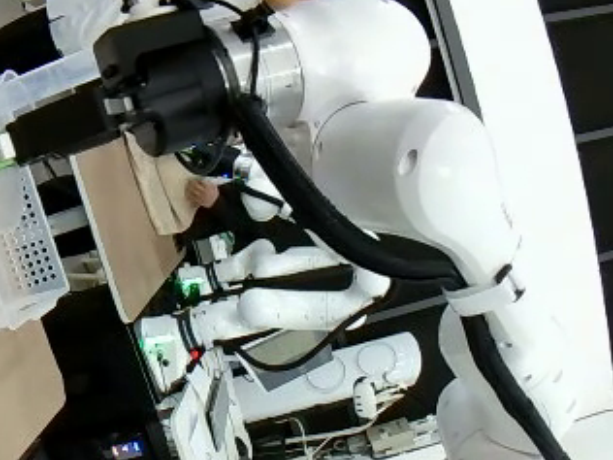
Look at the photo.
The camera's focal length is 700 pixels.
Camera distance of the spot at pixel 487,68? It's about 461.5 centimetres away.
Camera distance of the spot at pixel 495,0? It's about 457.2 centimetres away.
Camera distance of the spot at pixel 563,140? It's about 467.0 centimetres away.
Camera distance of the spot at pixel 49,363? It's about 88.2 centimetres away.
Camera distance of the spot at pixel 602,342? It's about 480.6 centimetres away.
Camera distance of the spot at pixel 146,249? It's about 216.1 centimetres away.
